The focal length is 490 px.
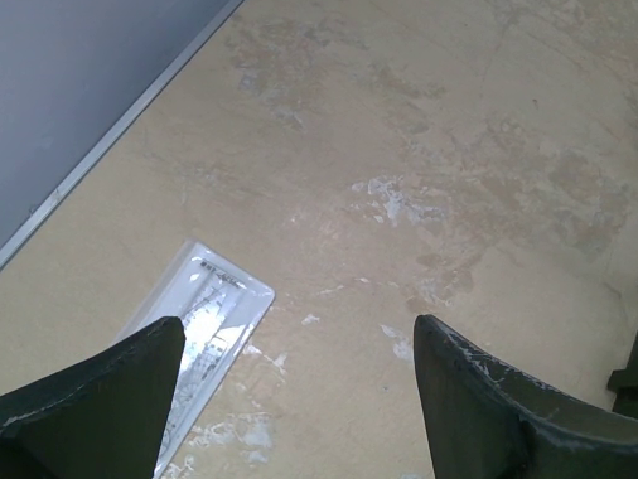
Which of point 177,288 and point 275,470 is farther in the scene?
point 177,288

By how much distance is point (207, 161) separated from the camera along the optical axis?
408mm

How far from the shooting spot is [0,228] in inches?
15.92

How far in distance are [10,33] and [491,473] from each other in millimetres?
376

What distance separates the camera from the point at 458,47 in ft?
1.503

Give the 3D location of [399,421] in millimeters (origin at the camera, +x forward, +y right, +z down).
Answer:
(348, 57, 130)

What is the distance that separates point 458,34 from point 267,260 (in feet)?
0.930

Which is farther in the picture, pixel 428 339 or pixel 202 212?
pixel 202 212

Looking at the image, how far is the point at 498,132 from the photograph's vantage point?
0.430 meters

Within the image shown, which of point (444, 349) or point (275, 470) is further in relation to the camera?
point (275, 470)

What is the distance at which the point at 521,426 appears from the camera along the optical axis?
71 millimetres

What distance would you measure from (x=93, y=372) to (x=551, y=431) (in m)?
0.082

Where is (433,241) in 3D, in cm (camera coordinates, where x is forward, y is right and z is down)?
(39.4, 9.2, 0.2)

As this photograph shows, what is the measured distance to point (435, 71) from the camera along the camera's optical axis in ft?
1.469

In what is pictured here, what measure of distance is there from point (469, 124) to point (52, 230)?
35.7 cm

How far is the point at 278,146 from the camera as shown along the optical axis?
41.6 centimetres

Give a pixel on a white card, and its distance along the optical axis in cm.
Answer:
(198,330), 35.9 cm

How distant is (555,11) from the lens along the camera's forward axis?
1.568 ft
